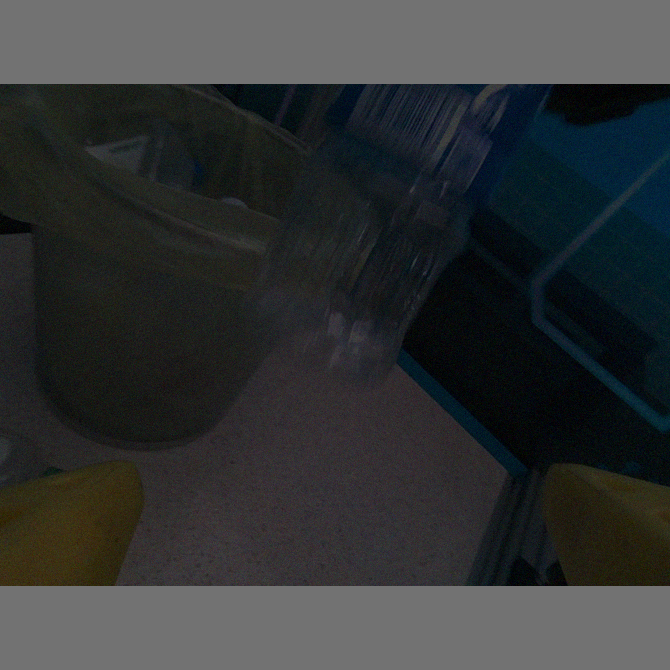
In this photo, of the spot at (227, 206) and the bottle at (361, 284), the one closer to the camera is the bottle at (361, 284).
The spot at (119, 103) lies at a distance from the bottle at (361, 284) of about 356 mm.
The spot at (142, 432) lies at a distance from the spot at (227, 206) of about 260 mm.
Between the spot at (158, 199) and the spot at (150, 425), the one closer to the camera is the spot at (158, 199).
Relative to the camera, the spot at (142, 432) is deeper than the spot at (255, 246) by 144 mm.
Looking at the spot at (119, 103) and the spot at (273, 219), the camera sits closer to the spot at (273, 219).
